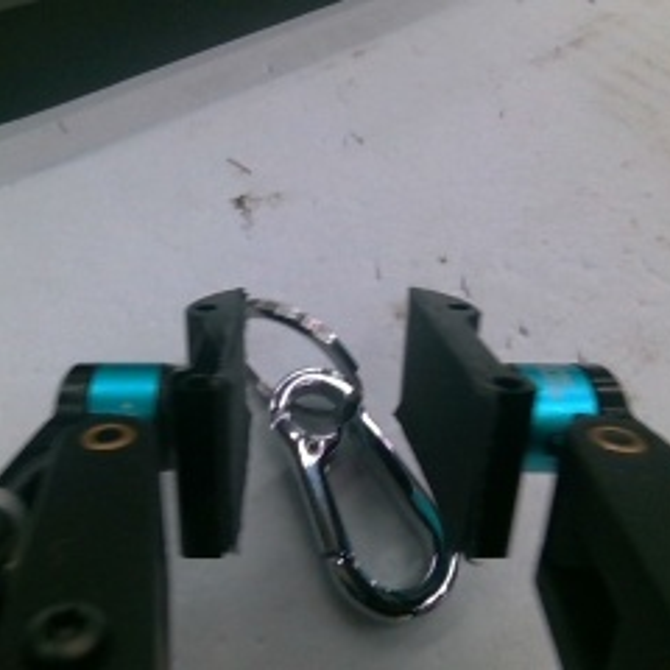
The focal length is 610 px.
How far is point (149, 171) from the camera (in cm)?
16.2
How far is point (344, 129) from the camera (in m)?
0.174
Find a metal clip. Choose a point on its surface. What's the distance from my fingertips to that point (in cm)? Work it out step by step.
Where the fingertips would meet: pixel (325, 375), depth: about 11.4 cm
Metal clip: pixel (395, 604), depth: about 10.4 cm
Forward = object depth - fingertip depth = 10.4 - 11.4 = -1.0 cm
Right of the fingertips: about 1.1 cm
Down from the fingertips: about 3.9 cm
Straight-line distance = sqrt(forward^2 + right^2 + down^2) = sqrt((-1.0)^2 + 1.1^2 + 3.9^2) = 4.2 cm
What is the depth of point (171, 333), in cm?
13.5
